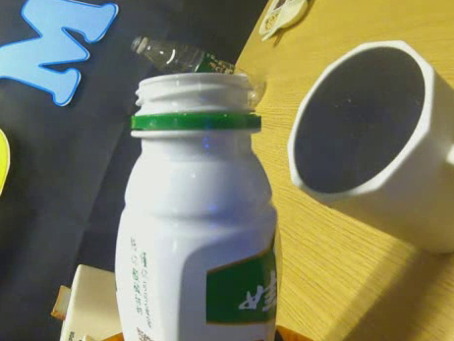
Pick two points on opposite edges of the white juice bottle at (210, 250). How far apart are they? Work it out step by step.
Real size ≈ 4.8 cm
Edges: (115, 250), (274, 250)
Apparent size = 274 − 115 = 159 px
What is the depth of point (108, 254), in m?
0.808
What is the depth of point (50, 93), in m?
0.696
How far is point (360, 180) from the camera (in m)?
0.148
